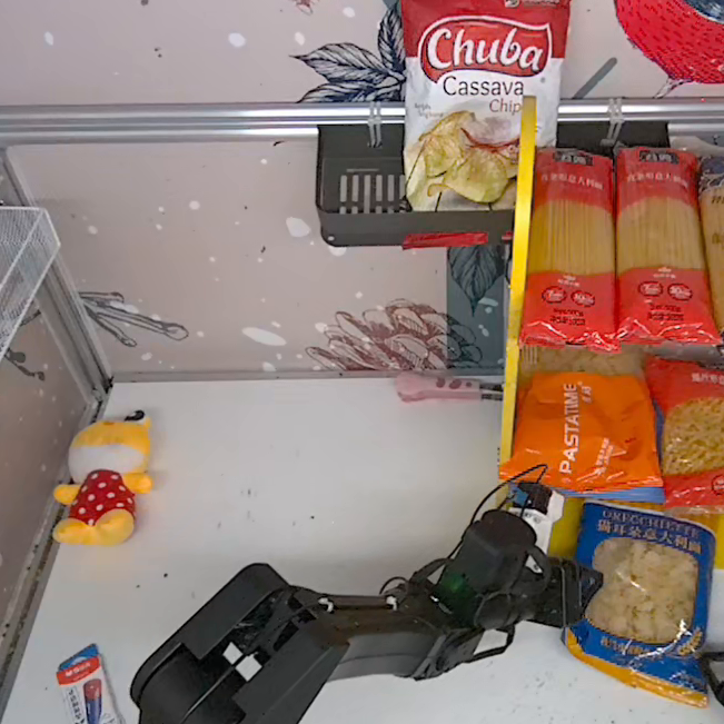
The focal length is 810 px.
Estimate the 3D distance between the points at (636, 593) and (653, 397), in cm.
23.0
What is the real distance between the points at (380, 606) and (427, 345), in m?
0.66
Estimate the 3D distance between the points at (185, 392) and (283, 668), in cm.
79.6
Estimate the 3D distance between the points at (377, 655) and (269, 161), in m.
0.67
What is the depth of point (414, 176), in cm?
91.1
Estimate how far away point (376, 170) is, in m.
0.97
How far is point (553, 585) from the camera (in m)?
0.83
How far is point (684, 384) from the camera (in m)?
0.95
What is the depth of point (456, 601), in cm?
74.5
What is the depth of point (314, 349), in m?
1.25
